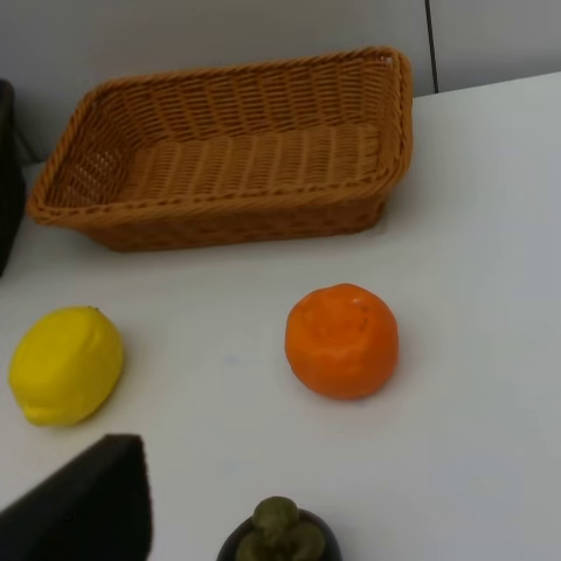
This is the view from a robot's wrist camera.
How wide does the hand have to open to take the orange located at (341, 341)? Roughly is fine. 3 inches.
